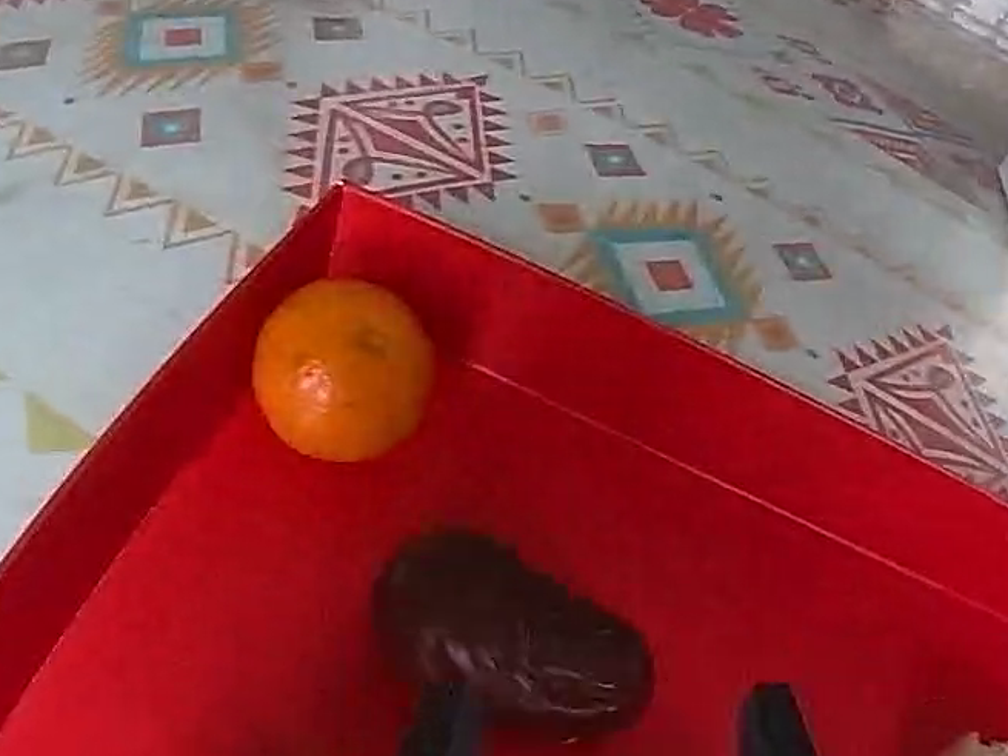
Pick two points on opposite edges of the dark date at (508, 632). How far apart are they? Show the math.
True size ≈ 5.1 cm
Edges: (378, 580), (652, 691)
Size in pixels = √((652 − 378)² + (691 − 580)²) = 296 px
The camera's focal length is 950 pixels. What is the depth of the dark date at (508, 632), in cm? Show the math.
Depth = focal length × true size / size in pixels = 950 × 5.1 / 296 = 16.4 cm
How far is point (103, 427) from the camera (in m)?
0.180
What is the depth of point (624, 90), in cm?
34.0
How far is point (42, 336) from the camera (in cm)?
18.7
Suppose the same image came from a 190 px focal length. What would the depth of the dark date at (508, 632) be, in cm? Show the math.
Depth = focal length × true size / size in pixels = 190 × 5.1 / 296 = 3.3 cm
